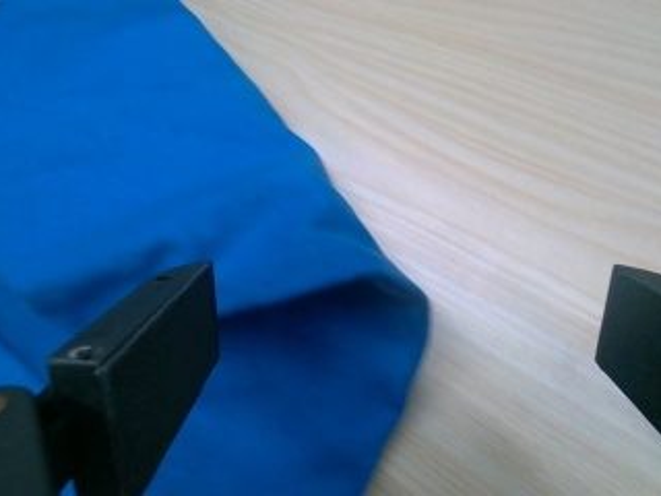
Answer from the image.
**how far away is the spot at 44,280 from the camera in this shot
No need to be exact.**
15 centimetres

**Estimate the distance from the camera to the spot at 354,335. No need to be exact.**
13 centimetres

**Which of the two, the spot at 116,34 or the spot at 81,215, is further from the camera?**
the spot at 116,34

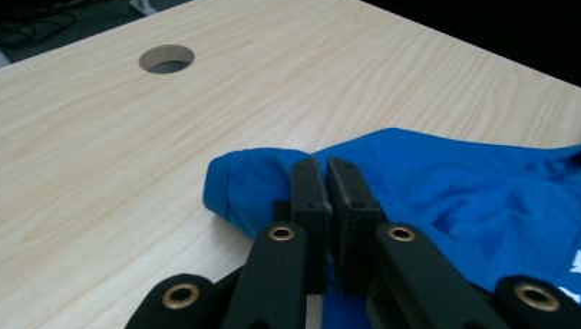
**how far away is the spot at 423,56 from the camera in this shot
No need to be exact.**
32 centimetres

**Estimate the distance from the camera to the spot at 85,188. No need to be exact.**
20 centimetres

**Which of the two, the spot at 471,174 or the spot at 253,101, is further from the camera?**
the spot at 253,101

